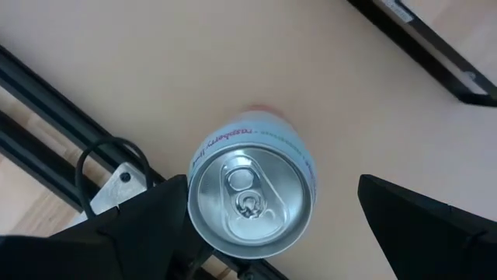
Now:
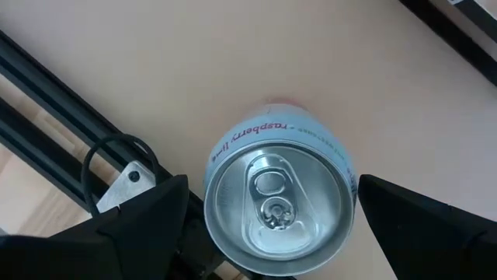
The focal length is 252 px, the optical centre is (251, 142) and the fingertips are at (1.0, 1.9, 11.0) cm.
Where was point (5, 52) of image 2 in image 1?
[1, 62]
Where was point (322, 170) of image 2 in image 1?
[287, 166]
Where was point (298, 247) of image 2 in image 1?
[270, 233]
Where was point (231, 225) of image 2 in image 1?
[213, 218]
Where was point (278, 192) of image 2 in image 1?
[248, 187]
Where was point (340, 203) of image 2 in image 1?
[302, 195]
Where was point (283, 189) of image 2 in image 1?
[252, 184]
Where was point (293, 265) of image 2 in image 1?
[267, 249]
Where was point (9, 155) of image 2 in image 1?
[2, 160]
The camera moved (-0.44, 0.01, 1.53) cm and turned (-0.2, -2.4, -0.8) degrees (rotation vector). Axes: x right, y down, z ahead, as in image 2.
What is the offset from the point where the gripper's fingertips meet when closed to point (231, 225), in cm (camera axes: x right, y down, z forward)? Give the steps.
Same point in image 1: (213, 218)
Lens distortion: small
With the camera's turn undone = (213, 218) rotated by (0.2, 2.4, 0.8) degrees = (223, 216)
Shift in y = 216 − 225 = -9 px, too small to triangulate
Depth ≈ 9.9 cm
Right of the camera = (x − centre x) × depth / focal length = (231 − 251) × 9.9 / 252 = -0.8 cm
Down from the camera = (y − centre y) × depth / focal length = (225 − 142) × 9.9 / 252 = 3.3 cm
Offset = (right, down, depth) − fingertips = (-0.8, 3.3, 9.9) − (1.0, 1.9, 11.0) = (-1.8, 1.4, -1.1) cm
Between the fingers? yes
